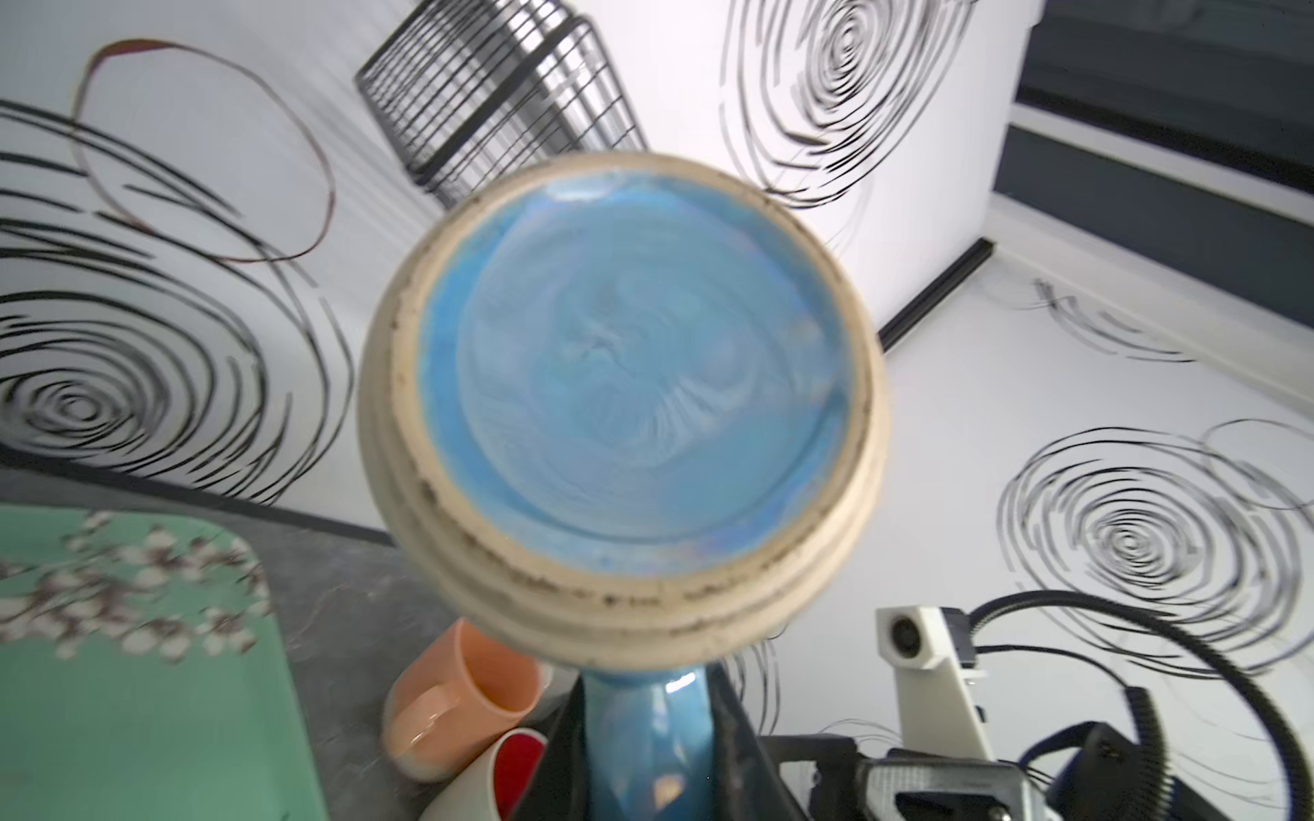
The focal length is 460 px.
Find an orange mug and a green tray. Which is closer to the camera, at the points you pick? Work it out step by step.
Orange mug: pixel (462, 694), depth ≈ 32.4 cm
Green tray: pixel (148, 702), depth ≈ 25.7 cm
Depths: 25.7 < 32.4
Closer: green tray
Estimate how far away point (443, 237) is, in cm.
6.8
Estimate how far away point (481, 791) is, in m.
0.30
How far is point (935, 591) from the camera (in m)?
0.71
